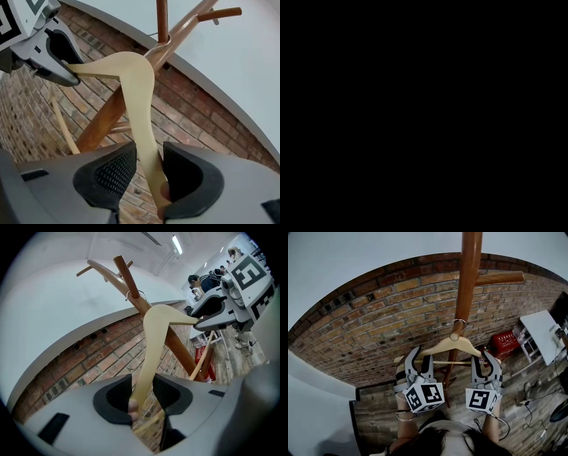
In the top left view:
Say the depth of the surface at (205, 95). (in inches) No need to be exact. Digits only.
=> 17
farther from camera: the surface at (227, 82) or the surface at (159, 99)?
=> surface at (159, 99)
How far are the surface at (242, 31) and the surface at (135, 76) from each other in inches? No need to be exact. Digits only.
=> 24
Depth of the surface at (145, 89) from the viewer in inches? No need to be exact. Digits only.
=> 5
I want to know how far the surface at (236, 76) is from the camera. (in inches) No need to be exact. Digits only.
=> 11
